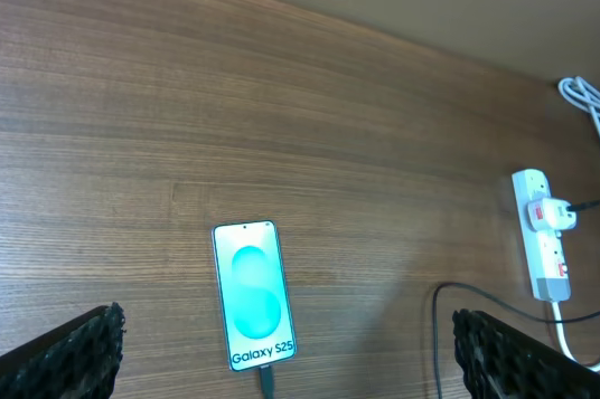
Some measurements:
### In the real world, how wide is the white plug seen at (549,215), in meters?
Approximately 0.064 meters.

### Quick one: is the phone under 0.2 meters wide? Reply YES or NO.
YES.

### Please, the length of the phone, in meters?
Approximately 0.142 meters.

